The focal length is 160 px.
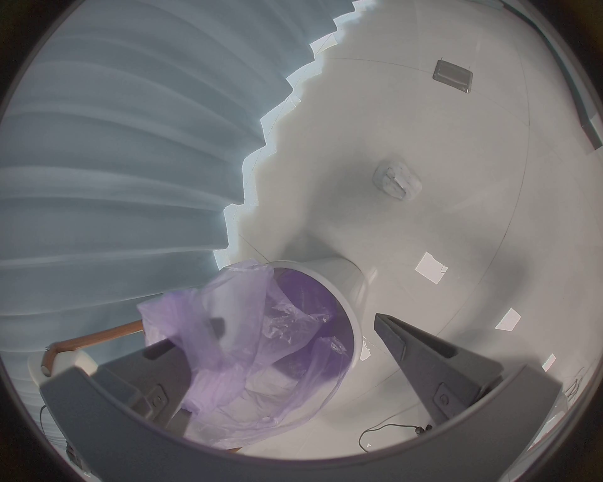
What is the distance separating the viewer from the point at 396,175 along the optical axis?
0.277 meters

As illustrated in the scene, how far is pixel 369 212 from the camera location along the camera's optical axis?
386 mm

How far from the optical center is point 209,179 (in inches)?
17.02

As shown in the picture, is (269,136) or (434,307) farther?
(269,136)

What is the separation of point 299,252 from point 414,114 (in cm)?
50.3

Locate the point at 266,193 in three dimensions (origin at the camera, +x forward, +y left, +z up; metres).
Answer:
(0.541, 0.118, 0.165)

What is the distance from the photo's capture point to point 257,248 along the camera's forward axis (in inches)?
22.86

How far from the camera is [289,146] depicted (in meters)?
0.482

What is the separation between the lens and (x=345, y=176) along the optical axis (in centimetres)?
40.8

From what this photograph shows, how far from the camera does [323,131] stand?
42.4 centimetres

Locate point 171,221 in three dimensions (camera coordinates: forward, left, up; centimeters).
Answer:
(42.2, 40.0, 6.1)

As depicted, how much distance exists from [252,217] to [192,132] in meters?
0.339

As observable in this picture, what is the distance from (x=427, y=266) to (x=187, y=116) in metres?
0.686

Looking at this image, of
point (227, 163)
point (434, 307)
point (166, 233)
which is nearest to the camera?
point (434, 307)

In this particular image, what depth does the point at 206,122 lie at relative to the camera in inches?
13.15

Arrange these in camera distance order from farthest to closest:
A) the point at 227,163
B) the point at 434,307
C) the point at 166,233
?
the point at 227,163, the point at 166,233, the point at 434,307

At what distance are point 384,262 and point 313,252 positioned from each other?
196 millimetres

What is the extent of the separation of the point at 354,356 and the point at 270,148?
61.1 cm

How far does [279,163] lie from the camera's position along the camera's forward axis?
1.665 ft

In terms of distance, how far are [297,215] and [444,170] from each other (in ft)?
1.343

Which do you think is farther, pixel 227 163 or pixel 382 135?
pixel 227 163

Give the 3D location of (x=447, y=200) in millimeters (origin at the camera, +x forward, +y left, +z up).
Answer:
(289, -335, 94)
